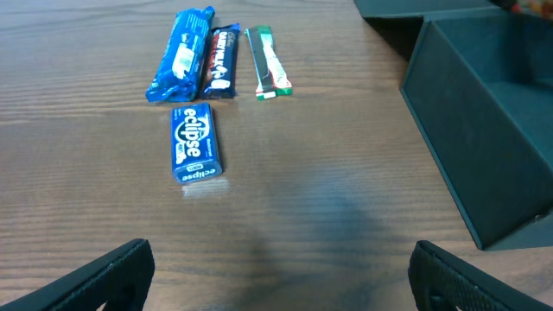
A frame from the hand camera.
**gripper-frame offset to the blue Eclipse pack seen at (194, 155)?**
Left: 70 mm / down: 31 mm / forward: 142 mm.

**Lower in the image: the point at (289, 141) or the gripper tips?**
The gripper tips.

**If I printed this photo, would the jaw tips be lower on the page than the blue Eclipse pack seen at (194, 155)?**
Yes.

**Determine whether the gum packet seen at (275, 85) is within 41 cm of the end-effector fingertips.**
Yes.

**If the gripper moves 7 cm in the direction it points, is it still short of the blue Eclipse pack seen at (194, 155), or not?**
Yes.

